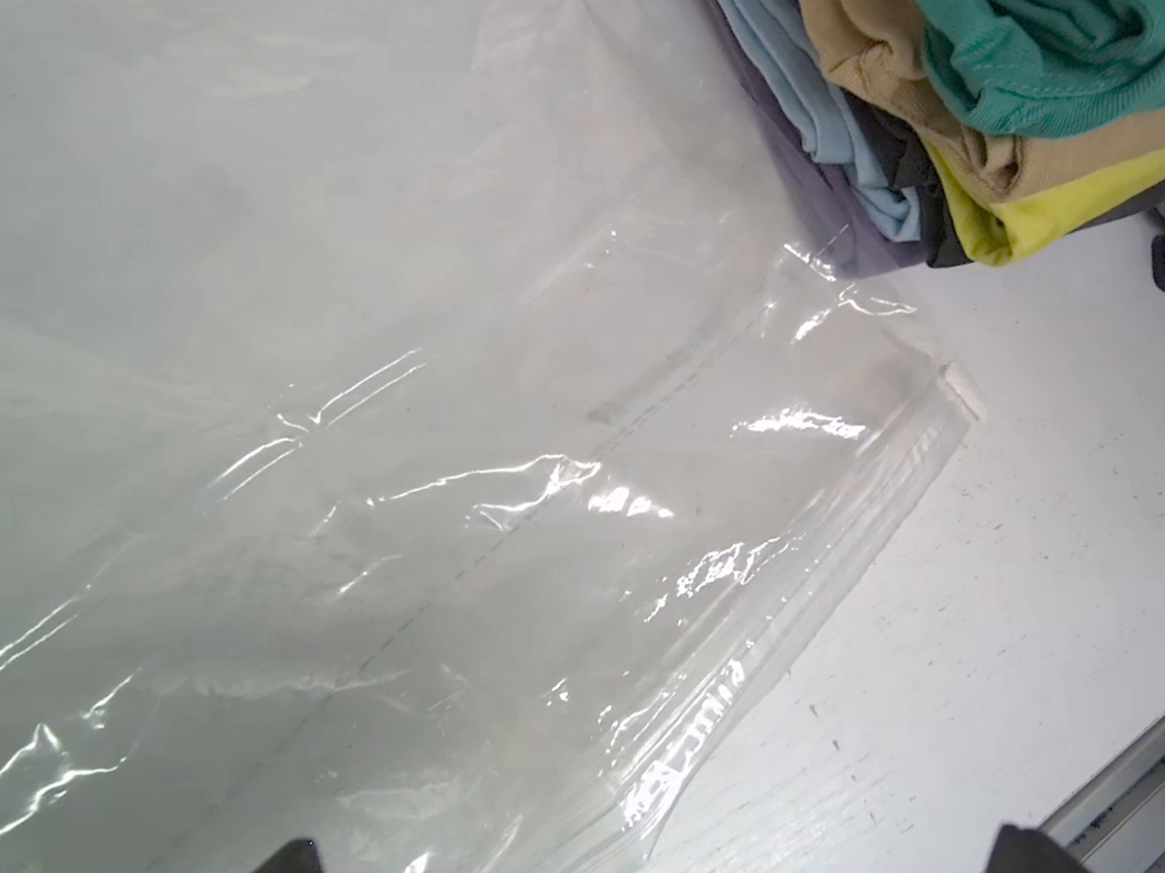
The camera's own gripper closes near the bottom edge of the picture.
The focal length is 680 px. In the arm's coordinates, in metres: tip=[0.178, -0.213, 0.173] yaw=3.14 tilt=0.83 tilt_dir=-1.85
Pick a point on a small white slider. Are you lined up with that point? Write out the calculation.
Small white slider: at (959, 392)
Going straight down, the gripper lands at: (541, 780)
Gap right in the image ≈ 0.207 m
Gap up in the image ≈ 0.171 m
Image right, in the arm's axes = (cos(yaw), sin(yaw)) = (cos(3.14), sin(3.14)) = (-1.000, 0.002)
Image up, in the arm's axes = (-sin(yaw), cos(yaw)) = (-0.002, -1.000)
Move = gap right × image right + gap up × image up = 0.207 × (-1.000, 0.002) + 0.171 × (-0.002, -1.000) = (-0.207, -0.171) m
Goal = tip + move = (0.178, -0.213) + (-0.207, -0.171) = (-0.029, -0.384) m
Length of the move = √((-0.207)² + (-0.171)²) = 0.268 m
Lined up (within 0.02 m)? 0.268 ≥ 0.02, so no
